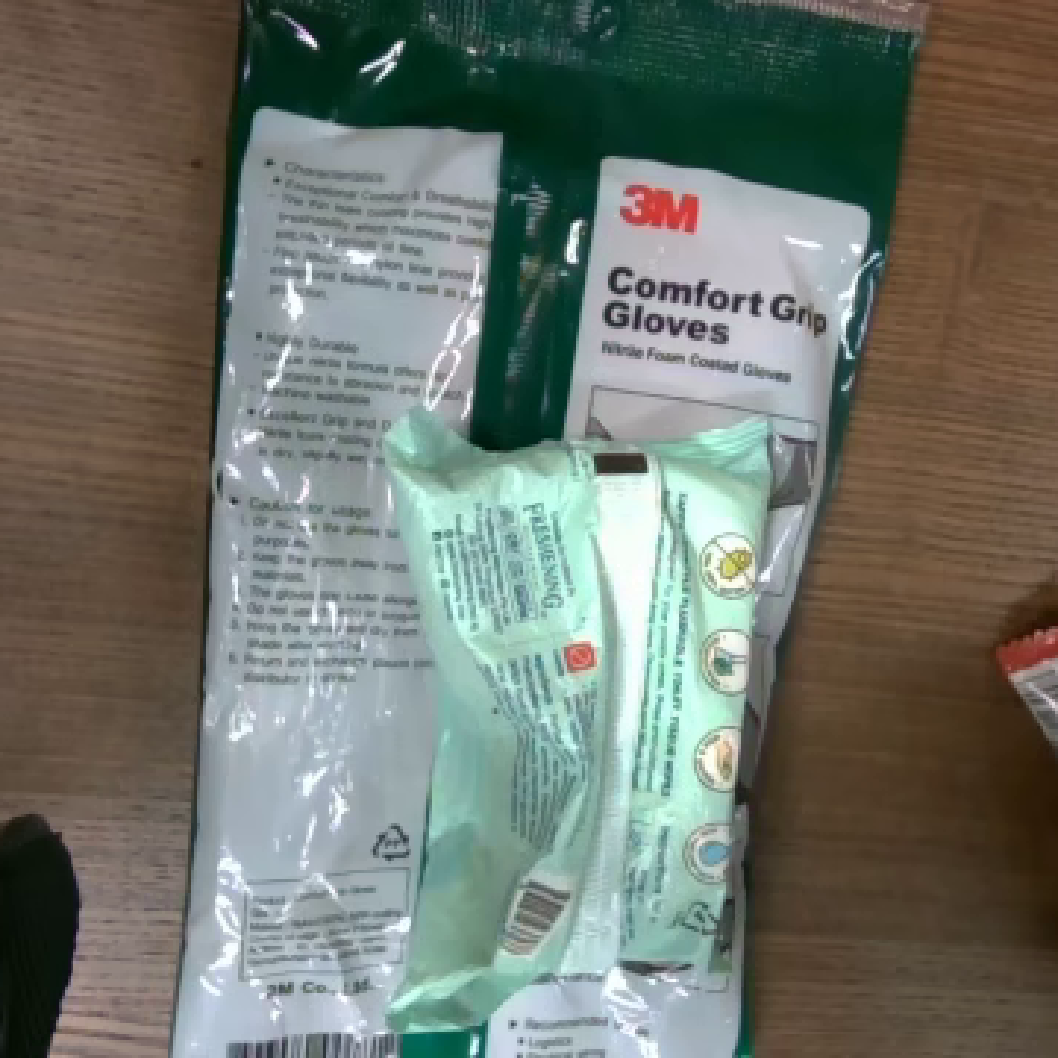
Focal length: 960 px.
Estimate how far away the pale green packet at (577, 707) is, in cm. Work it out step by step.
Real span ≈ 10.8 cm
Edge pixels: (577, 442), (577, 971)
Apparent span = 971 − 442 = 529 px
Depth = focal length × real span / apparent span = 960 × 10.8 / 529 = 19.6 cm
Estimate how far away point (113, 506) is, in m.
0.207
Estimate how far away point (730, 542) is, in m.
0.190
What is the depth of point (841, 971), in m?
0.243
